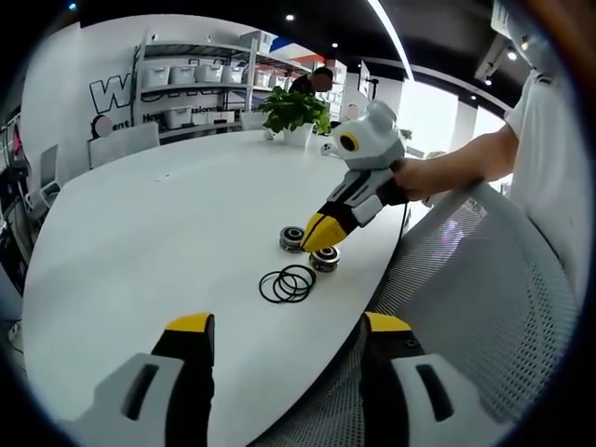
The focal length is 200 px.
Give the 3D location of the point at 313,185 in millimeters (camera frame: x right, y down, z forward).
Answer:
(49, -108, 508)

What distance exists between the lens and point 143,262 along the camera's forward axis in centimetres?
22.1

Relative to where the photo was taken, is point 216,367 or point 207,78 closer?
point 216,367

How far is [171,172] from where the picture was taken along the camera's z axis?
50.5cm

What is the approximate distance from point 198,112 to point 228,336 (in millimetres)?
3022

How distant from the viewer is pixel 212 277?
226 millimetres

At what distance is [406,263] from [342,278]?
0.418ft

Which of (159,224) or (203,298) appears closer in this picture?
(203,298)

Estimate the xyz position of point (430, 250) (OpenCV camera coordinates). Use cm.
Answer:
(21.1, 3.6, 25.0)

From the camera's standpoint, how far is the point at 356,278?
0.835ft

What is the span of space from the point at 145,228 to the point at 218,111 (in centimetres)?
295.8

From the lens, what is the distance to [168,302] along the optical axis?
0.183 m

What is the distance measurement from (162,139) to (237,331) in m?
2.627

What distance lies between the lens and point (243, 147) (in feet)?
2.628

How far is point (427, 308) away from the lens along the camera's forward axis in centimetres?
18.2

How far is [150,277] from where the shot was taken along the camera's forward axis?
0.672ft

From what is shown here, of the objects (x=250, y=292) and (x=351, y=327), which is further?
(x=250, y=292)

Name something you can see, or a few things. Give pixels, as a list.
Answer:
- grey mesh chair (467, 280)
